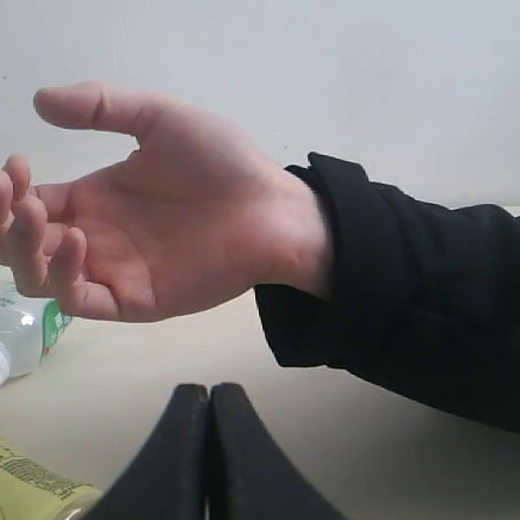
the black sleeve at column 422, row 298 lateral side relative to the gripper: right
the black sleeve at column 422, row 298 depth along approach from the fingertips (inches): 5.2
